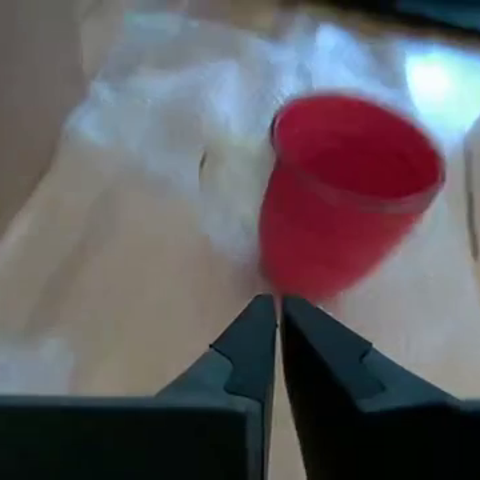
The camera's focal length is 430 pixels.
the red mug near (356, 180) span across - 7 centimetres
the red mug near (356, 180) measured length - 11 centimetres
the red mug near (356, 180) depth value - 25 centimetres
